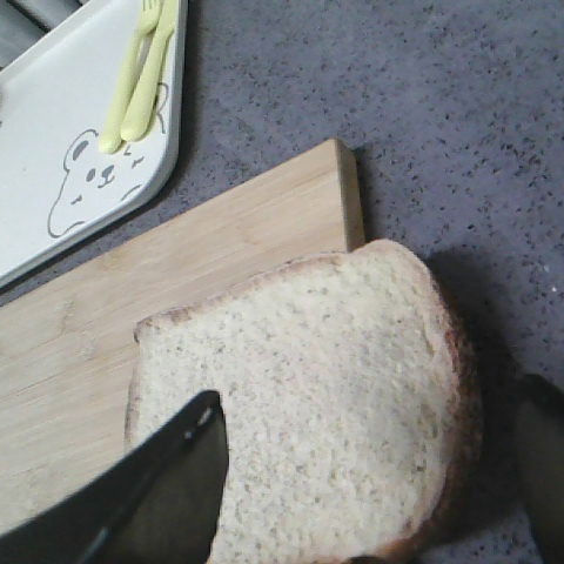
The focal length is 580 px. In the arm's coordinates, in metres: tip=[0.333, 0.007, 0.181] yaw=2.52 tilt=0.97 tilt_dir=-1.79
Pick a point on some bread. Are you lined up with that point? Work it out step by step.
Bread: pixel (336, 358)
Going straight down, the gripper lands at: (474, 466)
Error right in the picture ≈ -0.043 m
Error up in the picture ≈ 0.037 m
Picture right, in the arm's axes = (cos(yaw), sin(yaw)) = (cos(2.52), sin(2.52)) = (-0.813, 0.582)
Picture up, in the arm's axes = (-sin(yaw), cos(yaw)) = (-0.582, -0.813)
Move = error right × picture right + error up × picture up = -0.043 × (-0.813, 0.582) + 0.037 × (-0.582, -0.813) = (0.013, -0.055) m
Goal = tip + move = (0.333, 0.007) + (0.013, -0.055) = (0.346, -0.048) m
Length of the move = √(0.013² + (-0.055)²) = 0.057 m
Lined up (within 0.02 m)? 0.057 ≥ 0.02, so no
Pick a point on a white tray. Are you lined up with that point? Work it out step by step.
White tray: pixel (56, 190)
Going straight down, the gripper lands at: (474, 466)
Error right in the picture ≈ -0.302 m
Error up in the picture ≈ 0.224 m
Picture right, in the arm's axes = (cos(yaw), sin(yaw)) = (cos(2.52), sin(2.52)) = (-0.813, 0.582)
Picture up, in the arm's axes = (-sin(yaw), cos(yaw)) = (-0.582, -0.813)
Move = error right × picture right + error up × picture up = -0.302 × (-0.813, 0.582) + 0.224 × (-0.582, -0.813) = (0.115, -0.358) m
Goal = tip + move = (0.333, 0.007) + (0.115, -0.358) = (0.448, -0.351) m
Length of the move = √(0.115² + (-0.358)²) = 0.376 m
Lined up (within 0.02 m)? 0.376 ≥ 0.02, so no
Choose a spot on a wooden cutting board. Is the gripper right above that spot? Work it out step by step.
Wooden cutting board: pixel (62, 341)
Going straight down, the gripper lands at: (474, 466)
Error right in the picture ≈ -0.226 m
Error up in the picture ≈ 0.088 m
Picture right, in the arm's axes = (cos(yaw), sin(yaw)) = (cos(2.52), sin(2.52)) = (-0.813, 0.582)
Picture up, in the arm's axes = (-sin(yaw), cos(yaw)) = (-0.582, -0.813)
Move = error right × picture right + error up × picture up = -0.226 × (-0.813, 0.582) + 0.088 × (-0.582, -0.813) = (0.133, -0.203) m
Goal = tip + move = (0.333, 0.007) + (0.133, -0.203) = (0.466, -0.196) m
Length of the move = √(0.133² + (-0.203)²) = 0.243 m
Lined up (within 0.02 m)? 0.243 ≥ 0.02, so no
